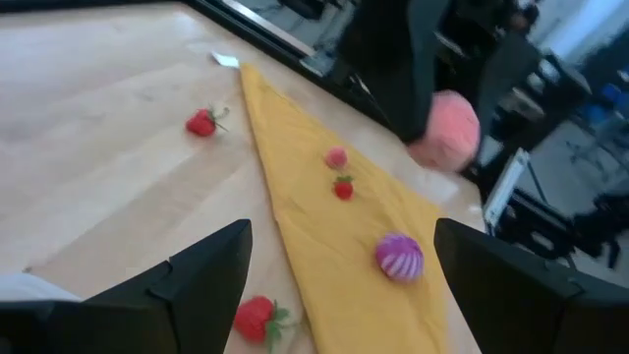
**After img = np.flipud(img), which side of the pink ball seen at 444,151 is the strawberry seen at 344,188 on, right or left?**
Left.

**A laser rangefinder at the camera fires one pulse that strikes both the strawberry seen at 344,188 and the pink ball seen at 444,151. Does the reflection off the strawberry seen at 344,188 come back earlier?**
No.

**If the only one of the pink ball seen at 444,151 and the strawberry seen at 344,188 left unmoved is the one nearest the lens, is the strawberry seen at 344,188 left unmoved?**
No.

**If the camera image is displayed rotated a half-turn, which side, left or right, would the strawberry seen at 344,188 be on relative to the pink ball seen at 444,151?**
Right.

**Suppose you tipped the photo onto its side so its top edge faced right. Which of the purple striped ball seen at 398,252 or the pink ball seen at 444,151 would sit nearer the left edge?**
The purple striped ball.

